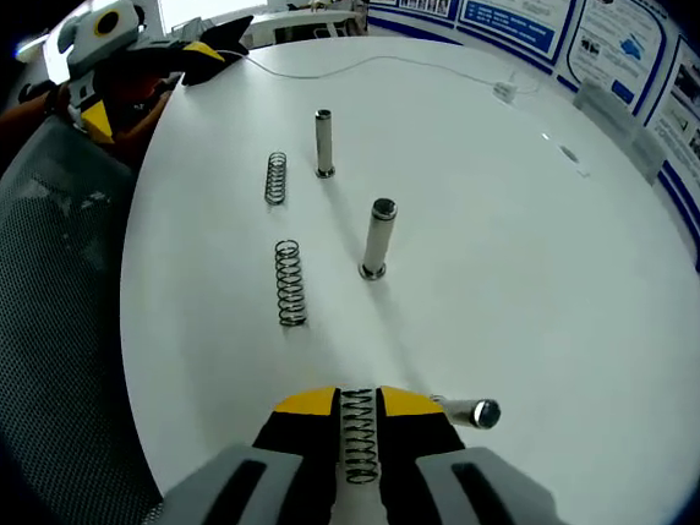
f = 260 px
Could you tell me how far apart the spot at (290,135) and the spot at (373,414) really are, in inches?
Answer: About 9.9 in.
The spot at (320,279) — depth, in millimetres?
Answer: About 157 mm.
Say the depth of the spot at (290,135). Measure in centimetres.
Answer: About 23.7 cm.
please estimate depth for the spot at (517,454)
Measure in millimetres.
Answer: About 100 mm.
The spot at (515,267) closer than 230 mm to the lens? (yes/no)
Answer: Yes.
